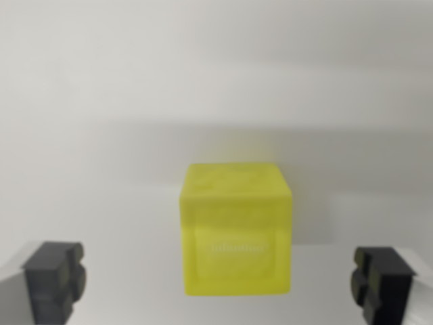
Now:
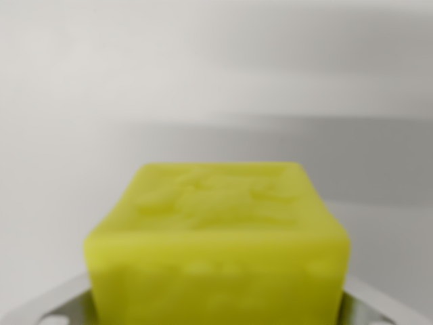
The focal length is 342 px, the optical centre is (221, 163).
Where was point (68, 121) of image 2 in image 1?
[70, 171]
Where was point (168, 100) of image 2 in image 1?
[175, 148]
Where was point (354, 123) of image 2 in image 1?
[372, 169]
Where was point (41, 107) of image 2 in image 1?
[41, 157]
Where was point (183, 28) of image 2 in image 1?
[190, 74]
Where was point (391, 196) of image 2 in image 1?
[411, 242]
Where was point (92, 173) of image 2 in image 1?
[95, 224]
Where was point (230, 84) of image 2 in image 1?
[240, 131]
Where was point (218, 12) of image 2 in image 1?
[227, 58]
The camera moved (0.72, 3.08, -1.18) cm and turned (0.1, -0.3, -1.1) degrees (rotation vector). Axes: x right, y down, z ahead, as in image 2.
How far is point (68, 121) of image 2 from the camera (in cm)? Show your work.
In image 1: (70, 171)
Lens distortion: small
Corrected for the turn = (70, 171) rotated by (-0.1, 0.3, 1.1) degrees = (72, 169)
Disparity in y = 169 − 121 = 48 px
Pixels from centre = 169 − 163 = 6 px
Depth = (focal length × move down − pixels from centre × move ahead) / disparity = (342 × 3.08 − 6 × (-1.18)) / 48 = (1053.36 − (-7.08)) / 48 = 1060.44 / 48 = 22.1 cm
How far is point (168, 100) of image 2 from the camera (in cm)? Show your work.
In image 1: (175, 148)
Lens distortion: small
Corrected for the turn = (175, 148) rotated by (-0.1, 0.3, 1.1) degrees = (177, 148)
Disparity in y = 148 − 100 = 48 px
Pixels from centre = 148 − 163 = -15 px
Depth = (focal length × move down − pixels from centre × move ahead) / disparity = (342 × 3.08 − (-15) × (-1.18)) / 48 = (1053.36 − 17.7) / 48 = 1035.66 / 48 = 21.6 cm
